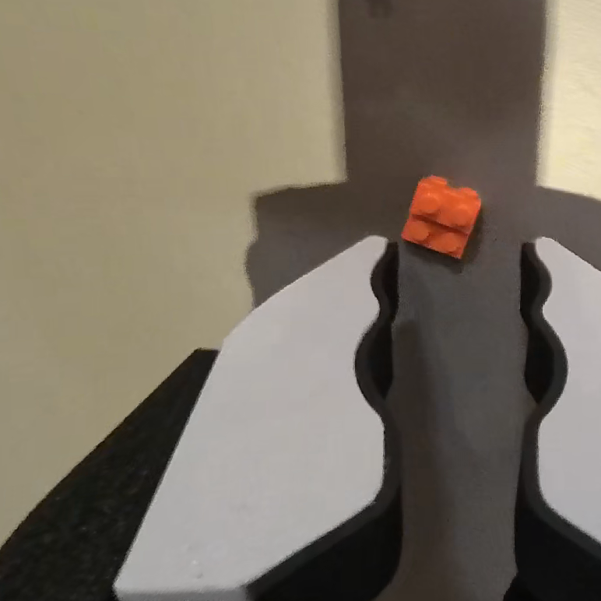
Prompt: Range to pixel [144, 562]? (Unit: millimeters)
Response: 72 mm

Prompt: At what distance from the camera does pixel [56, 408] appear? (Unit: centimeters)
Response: 21.5 cm

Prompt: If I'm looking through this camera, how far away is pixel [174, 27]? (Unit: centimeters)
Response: 15.9 cm

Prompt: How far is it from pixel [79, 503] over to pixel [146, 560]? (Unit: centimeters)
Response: 1.2 cm

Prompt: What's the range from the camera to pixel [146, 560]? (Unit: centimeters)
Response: 7.2 cm

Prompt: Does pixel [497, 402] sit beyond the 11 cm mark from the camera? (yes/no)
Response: yes

